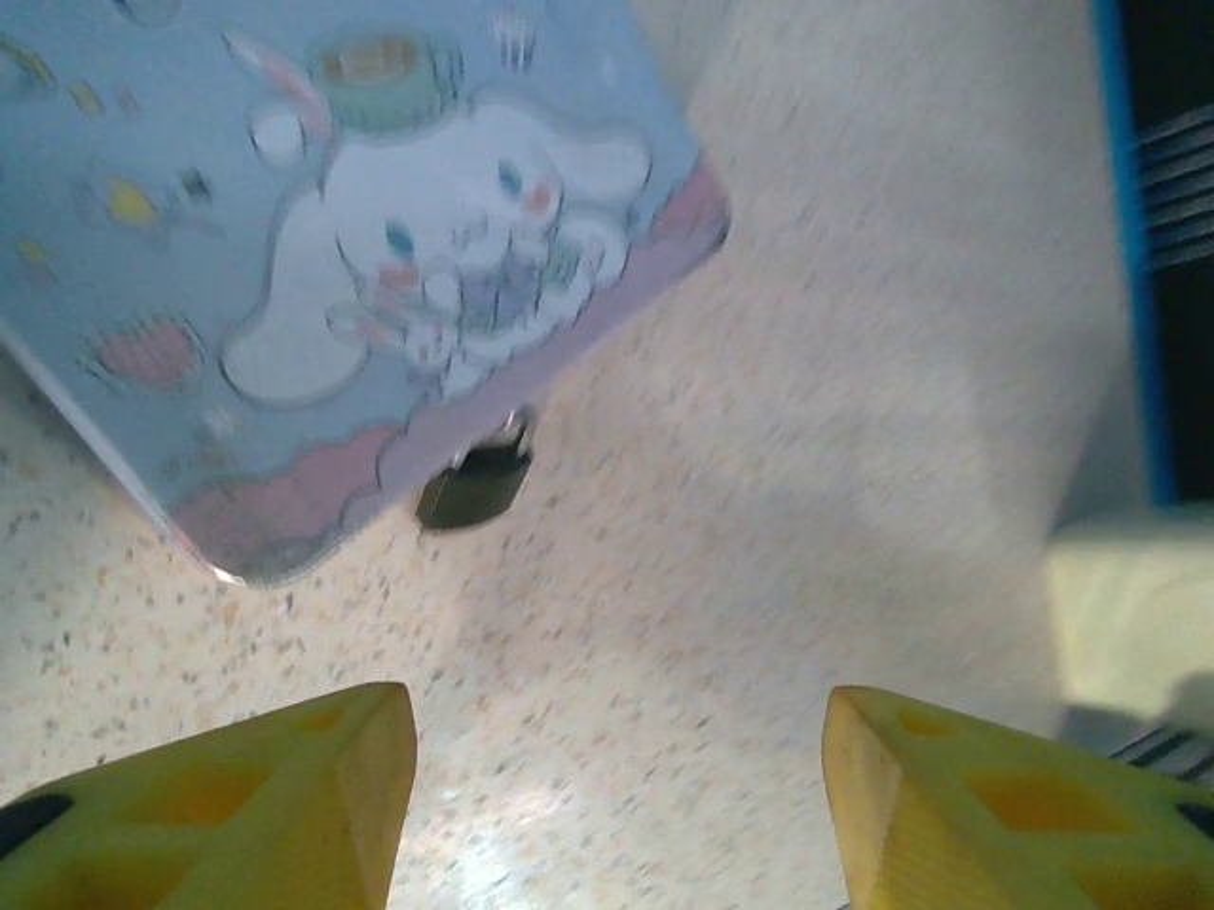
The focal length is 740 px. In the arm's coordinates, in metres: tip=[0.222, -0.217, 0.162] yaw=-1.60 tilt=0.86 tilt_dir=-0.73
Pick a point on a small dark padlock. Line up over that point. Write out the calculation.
Small dark padlock: pixel (478, 488)
Where the gripper would land: (307, 633)
Gap right in the image ≈ 0.040 m
Gap up in the image ≈ 0.043 m
Image right, in the arm's axes = (cos(yaw), sin(yaw)) = (cos(-1.60), sin(-1.60)) = (-0.029, -1.000)
Image up, in the arm's axes = (-sin(yaw), cos(yaw)) = (1.000, -0.029)
Move = gap right × image right + gap up × image up = 0.040 × (-0.029, -1.000) + 0.043 × (1.000, -0.029) = (0.042, -0.041) m
Goal = tip + move = (0.222, -0.217) + (0.042, -0.041) = (0.264, -0.258) m
Distance to move = √(0.042² + (-0.041)²) = 0.059 m
Lined up before the move (within 0.02 m)? 0.059 ≥ 0.02, so no
